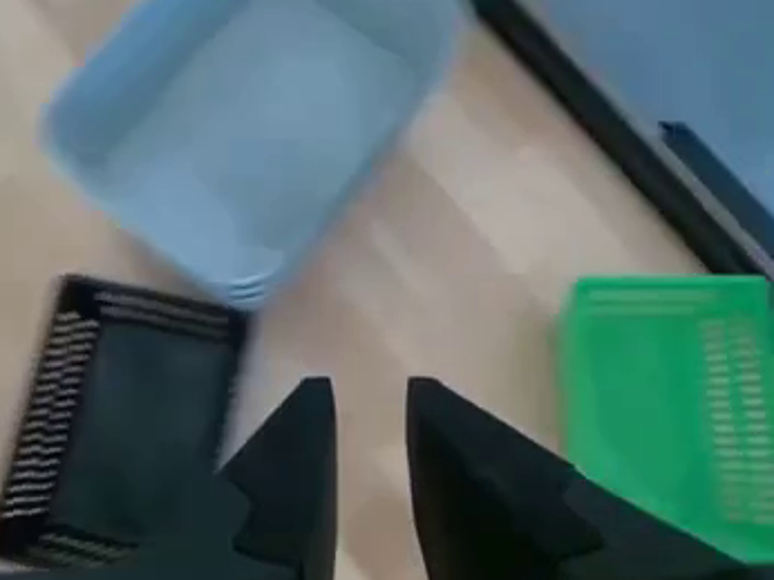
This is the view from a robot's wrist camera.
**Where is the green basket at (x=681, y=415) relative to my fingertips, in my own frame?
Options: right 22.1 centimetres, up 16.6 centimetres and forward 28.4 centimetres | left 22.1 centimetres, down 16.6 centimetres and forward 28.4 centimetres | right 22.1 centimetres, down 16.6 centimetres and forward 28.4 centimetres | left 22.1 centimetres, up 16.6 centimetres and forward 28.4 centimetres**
right 22.1 centimetres, down 16.6 centimetres and forward 28.4 centimetres

